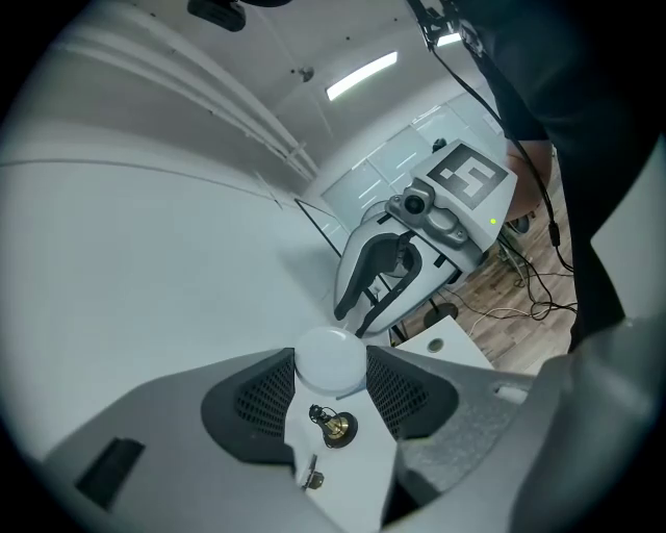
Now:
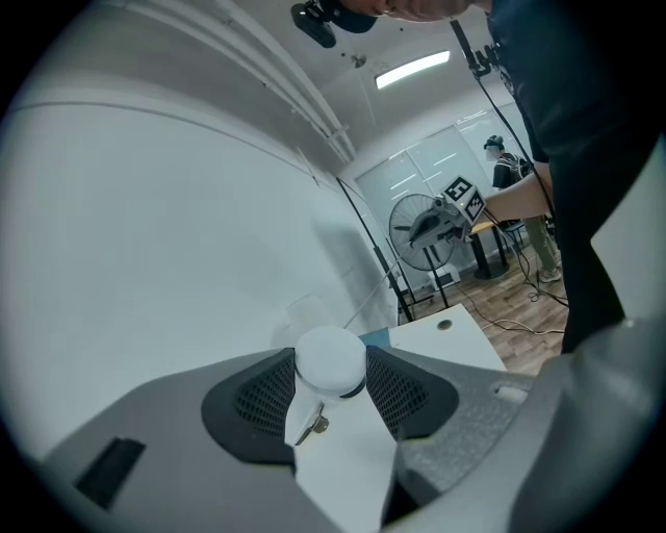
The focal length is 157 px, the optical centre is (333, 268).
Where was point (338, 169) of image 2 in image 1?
[303, 187]
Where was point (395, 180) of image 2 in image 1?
[361, 189]
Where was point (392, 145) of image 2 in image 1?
[353, 155]
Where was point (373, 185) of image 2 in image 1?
[340, 198]
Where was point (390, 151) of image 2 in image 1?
[352, 161]
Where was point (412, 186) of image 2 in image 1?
[379, 193]
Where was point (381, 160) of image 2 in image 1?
[344, 172]
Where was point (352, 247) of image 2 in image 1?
[326, 266]
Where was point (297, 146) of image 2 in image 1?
[255, 170]
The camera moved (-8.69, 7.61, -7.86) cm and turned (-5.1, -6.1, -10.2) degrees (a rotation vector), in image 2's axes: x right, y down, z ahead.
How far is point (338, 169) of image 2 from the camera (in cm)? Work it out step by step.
Same point in image 1: (303, 187)
Lens distortion: too large to triangulate
Depth by eye ~ 298.5 cm
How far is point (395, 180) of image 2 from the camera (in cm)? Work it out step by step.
Same point in image 1: (361, 189)
Lens distortion: too large to triangulate
Depth by eye ~ 264.6 cm
